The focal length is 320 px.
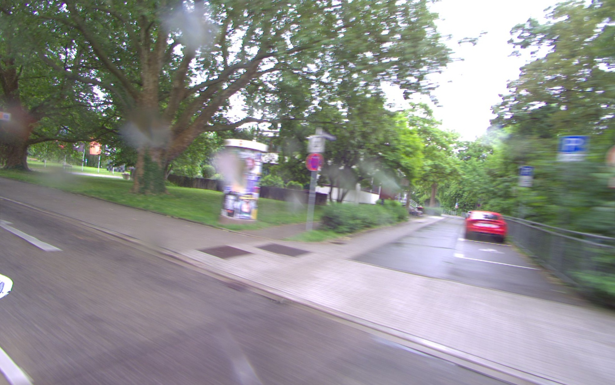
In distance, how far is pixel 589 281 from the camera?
557 cm

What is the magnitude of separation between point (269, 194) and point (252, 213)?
2299 centimetres

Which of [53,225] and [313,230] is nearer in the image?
[53,225]

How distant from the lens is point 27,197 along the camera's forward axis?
42.0ft

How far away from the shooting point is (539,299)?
592 cm

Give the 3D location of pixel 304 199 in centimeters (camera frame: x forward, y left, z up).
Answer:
(3227, 47, 14)

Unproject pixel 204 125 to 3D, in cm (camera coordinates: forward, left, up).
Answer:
(1691, 561, 386)

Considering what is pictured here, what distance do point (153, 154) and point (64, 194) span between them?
14.5 ft

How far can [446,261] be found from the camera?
858 cm

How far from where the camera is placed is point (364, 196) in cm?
3806

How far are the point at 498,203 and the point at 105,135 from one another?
3328cm

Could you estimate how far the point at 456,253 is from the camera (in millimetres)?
10570

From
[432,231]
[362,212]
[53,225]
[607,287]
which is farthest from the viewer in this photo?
[432,231]

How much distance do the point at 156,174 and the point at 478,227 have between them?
16.0m

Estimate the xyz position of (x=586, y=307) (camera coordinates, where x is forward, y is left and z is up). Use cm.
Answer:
(567, -498, -183)

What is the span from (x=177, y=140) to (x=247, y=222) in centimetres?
833

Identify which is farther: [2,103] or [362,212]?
[2,103]

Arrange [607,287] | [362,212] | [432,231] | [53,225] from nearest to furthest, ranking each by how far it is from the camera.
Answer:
[607,287] < [53,225] < [362,212] < [432,231]

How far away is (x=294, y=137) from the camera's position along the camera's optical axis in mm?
28147

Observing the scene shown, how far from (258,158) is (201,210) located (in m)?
4.06

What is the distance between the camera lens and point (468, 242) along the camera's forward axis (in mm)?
14354

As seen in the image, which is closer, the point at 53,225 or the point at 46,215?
the point at 53,225

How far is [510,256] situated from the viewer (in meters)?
11.0
